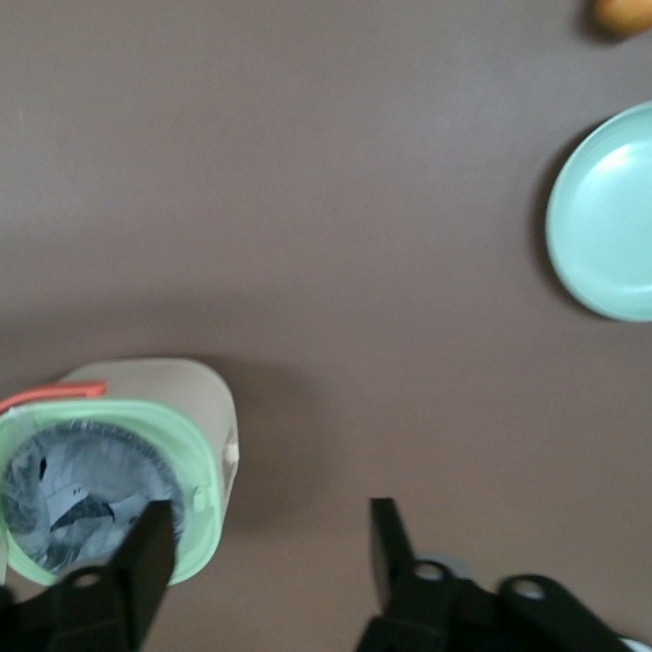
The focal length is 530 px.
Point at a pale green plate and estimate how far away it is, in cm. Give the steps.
Pixel: (643, 209)
Edges: (641, 105), (641, 319)
Size in the image = 319 − 105 = 214 px
Actual size ≈ 19.7 cm
Depth = focal length × actual size ÷ size in the image = 530 × 19.7 ÷ 214 = 48.8 cm
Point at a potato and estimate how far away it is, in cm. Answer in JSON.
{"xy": [636, 21], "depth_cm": 42.8}
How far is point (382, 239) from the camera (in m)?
0.512
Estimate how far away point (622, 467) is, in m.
0.554
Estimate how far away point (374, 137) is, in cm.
49.2
